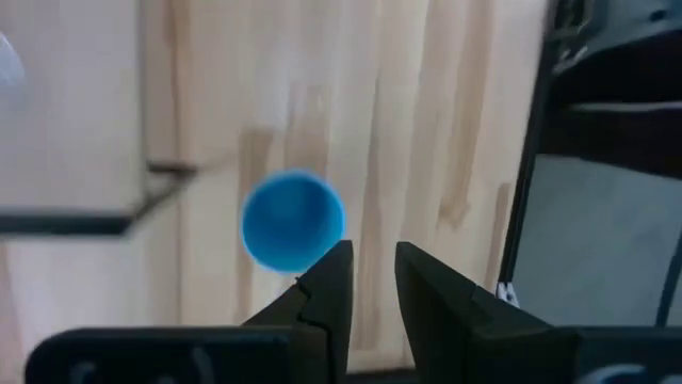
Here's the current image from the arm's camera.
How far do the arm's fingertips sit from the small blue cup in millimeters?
Roughly 214 millimeters
